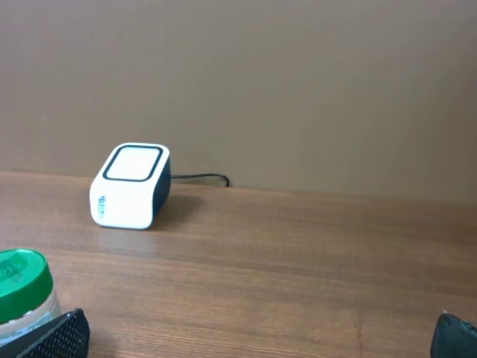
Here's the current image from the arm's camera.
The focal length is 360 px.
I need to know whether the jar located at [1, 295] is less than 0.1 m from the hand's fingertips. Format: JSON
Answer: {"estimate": false}
